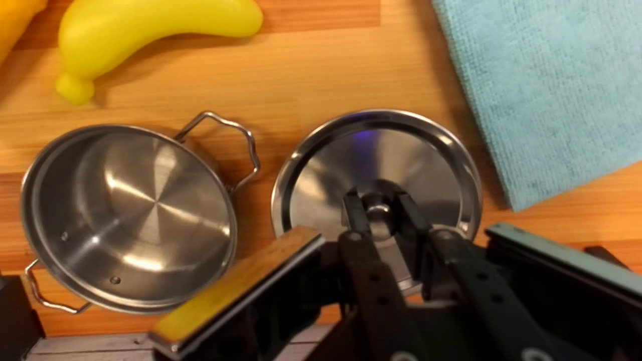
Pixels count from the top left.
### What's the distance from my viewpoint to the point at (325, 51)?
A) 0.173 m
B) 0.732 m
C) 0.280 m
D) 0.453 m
A)

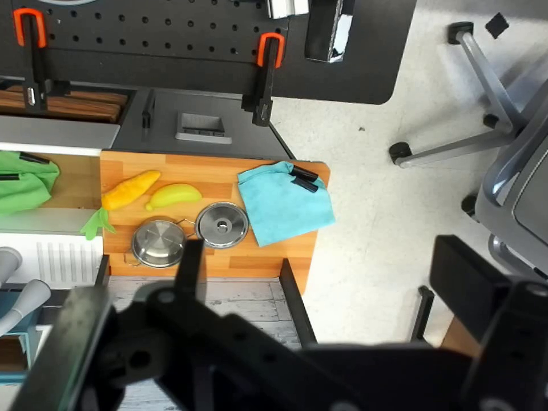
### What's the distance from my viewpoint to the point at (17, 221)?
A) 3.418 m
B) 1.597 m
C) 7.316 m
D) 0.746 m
D)

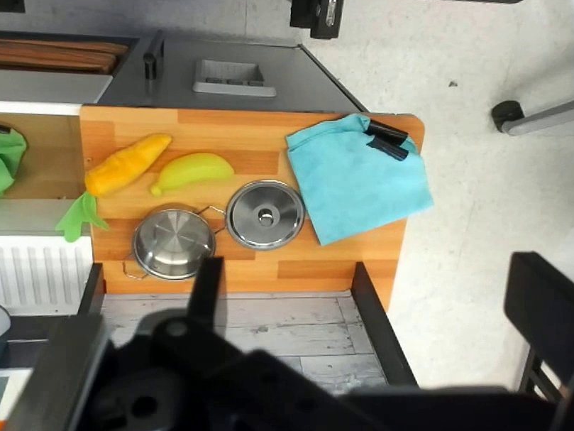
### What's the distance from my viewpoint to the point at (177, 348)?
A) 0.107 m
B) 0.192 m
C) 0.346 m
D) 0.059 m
A)

